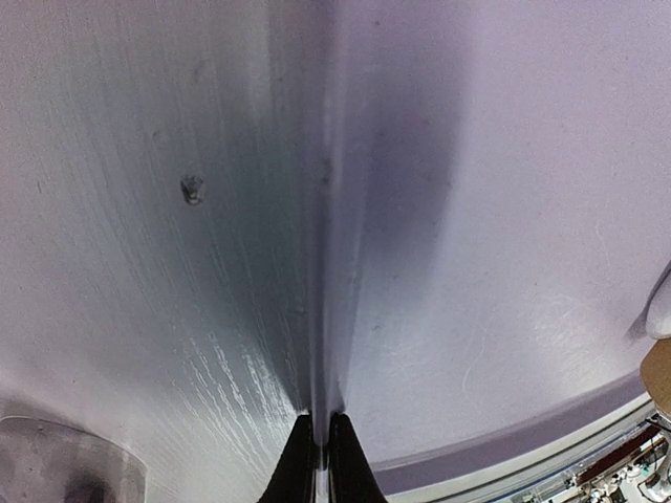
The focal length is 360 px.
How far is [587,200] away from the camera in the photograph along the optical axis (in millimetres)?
61

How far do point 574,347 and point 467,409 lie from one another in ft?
0.150

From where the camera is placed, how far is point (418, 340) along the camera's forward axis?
8.0 centimetres

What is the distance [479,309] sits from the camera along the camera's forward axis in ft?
0.251

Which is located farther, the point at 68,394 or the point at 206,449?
the point at 206,449

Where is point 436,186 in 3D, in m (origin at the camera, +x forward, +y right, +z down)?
(0.055, 0.017, -0.009)

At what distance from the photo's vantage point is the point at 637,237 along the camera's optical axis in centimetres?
7.2

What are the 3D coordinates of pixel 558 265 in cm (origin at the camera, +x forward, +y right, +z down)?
(7.2, 5.4, 0.5)

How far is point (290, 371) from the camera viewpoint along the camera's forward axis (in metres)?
0.079

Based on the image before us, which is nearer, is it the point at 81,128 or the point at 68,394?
the point at 81,128

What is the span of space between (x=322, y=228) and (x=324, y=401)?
2.19 inches

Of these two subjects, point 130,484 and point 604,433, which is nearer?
point 130,484

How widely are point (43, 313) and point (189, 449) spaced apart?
0.075 meters

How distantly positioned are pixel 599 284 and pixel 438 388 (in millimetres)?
57

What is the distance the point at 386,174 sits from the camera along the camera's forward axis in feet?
0.171

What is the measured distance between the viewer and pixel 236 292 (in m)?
0.061

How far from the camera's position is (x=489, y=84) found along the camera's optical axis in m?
0.045

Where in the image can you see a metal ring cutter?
(58, 461)
